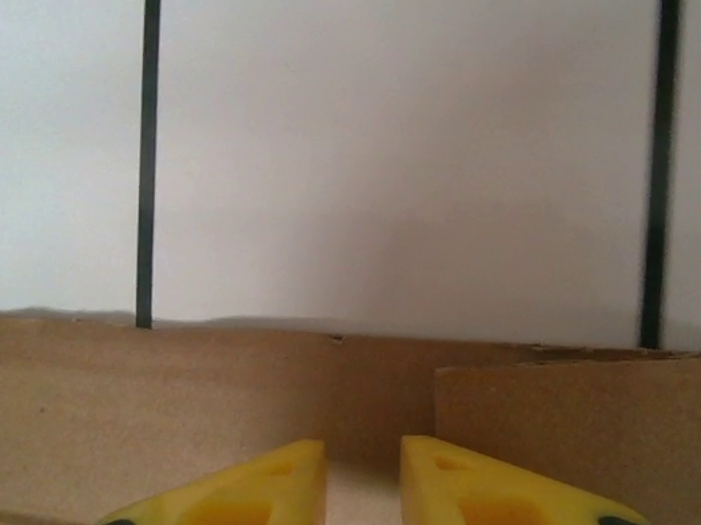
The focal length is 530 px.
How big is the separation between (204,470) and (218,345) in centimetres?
2.7

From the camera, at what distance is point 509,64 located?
9.6cm

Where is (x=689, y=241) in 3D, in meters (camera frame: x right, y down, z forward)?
(0.058, -0.004, 0.089)

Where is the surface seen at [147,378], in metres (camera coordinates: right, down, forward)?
(-0.045, 0.026, 0.116)

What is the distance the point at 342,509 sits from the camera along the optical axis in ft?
0.340

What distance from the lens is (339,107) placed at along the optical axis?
10.3 cm

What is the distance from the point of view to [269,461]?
3.16 inches

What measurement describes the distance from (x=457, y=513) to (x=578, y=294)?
0.047 metres

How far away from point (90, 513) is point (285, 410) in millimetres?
56

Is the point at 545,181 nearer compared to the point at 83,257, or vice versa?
the point at 545,181

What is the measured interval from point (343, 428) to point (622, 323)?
0.055 meters

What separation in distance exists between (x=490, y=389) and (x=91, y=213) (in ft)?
0.302

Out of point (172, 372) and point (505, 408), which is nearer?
point (505, 408)

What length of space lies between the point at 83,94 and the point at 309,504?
0.100 meters

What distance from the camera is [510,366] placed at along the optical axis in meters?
0.092

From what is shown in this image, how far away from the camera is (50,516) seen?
123 mm

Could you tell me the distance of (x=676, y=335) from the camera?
9.0 centimetres

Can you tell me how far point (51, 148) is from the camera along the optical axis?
119mm

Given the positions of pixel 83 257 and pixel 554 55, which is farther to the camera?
pixel 83 257

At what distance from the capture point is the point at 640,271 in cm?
9.1

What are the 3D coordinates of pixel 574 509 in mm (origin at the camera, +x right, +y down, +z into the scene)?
(28, 30, 64)
